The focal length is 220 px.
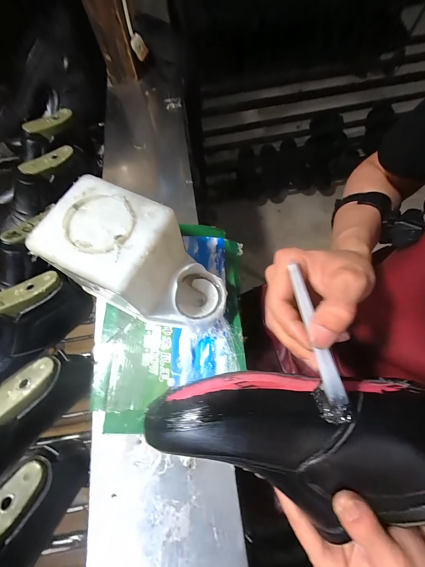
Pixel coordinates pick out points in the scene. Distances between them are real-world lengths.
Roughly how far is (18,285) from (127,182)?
0.78 m

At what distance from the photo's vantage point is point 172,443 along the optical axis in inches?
7.70

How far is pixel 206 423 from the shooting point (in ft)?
0.66

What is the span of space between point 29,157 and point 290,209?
4.451 ft

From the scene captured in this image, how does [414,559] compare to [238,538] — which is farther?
[238,538]

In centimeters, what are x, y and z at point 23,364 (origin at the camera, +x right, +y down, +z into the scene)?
(-33.0, 14.0, 39.2)

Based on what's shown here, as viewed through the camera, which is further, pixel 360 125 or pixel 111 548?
pixel 360 125

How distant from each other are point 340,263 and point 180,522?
1.322 ft

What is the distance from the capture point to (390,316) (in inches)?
10.86

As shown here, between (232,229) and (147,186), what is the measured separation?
56.6 cm

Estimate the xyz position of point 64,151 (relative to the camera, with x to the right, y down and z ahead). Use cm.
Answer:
(-31.8, -28.3, 48.3)

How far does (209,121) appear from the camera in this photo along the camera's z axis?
47.46 inches

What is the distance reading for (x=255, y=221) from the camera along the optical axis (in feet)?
4.74

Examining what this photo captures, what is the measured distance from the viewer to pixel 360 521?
0.584 ft

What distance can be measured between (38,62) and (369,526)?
960 millimetres

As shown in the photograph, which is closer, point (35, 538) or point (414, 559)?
point (414, 559)

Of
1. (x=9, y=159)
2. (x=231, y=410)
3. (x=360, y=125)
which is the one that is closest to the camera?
(x=231, y=410)

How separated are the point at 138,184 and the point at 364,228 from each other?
1.00m

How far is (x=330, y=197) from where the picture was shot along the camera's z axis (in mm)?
1484

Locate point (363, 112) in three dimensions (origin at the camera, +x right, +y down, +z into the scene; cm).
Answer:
(87.1, -98.5, 129.9)

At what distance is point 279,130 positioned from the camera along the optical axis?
5.095 ft

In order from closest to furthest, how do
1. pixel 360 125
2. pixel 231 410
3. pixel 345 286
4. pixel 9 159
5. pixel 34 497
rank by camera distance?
pixel 345 286
pixel 231 410
pixel 34 497
pixel 9 159
pixel 360 125

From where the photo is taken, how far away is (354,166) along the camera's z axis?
4.913ft
